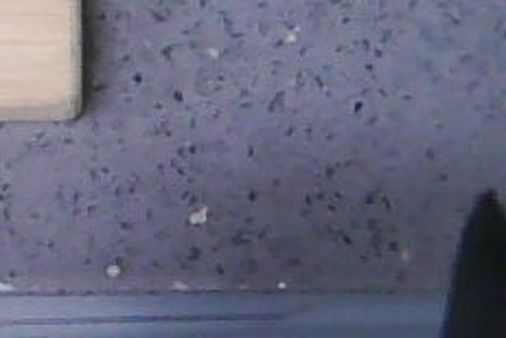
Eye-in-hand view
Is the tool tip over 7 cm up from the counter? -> yes
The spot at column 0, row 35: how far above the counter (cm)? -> 1.6 cm
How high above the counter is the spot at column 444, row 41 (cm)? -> 0.0 cm
